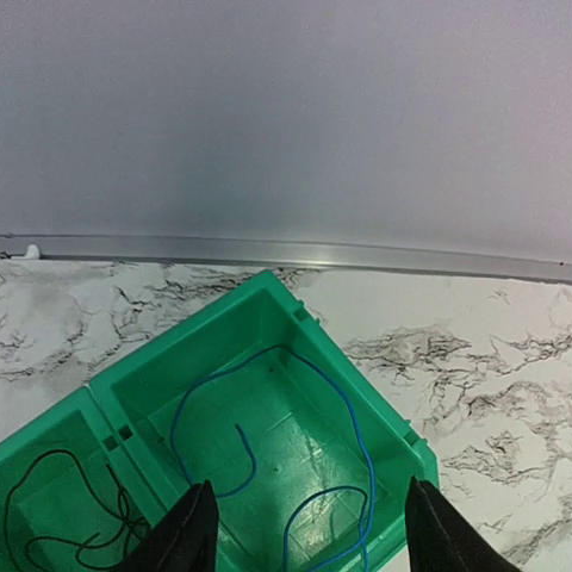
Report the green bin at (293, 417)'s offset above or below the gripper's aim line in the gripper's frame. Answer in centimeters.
10.0 centimeters down.
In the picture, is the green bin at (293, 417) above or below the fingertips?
Above.
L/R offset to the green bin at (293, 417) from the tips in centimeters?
1.1 centimeters to the left.
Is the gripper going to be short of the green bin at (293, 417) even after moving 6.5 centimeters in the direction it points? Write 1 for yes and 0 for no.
1
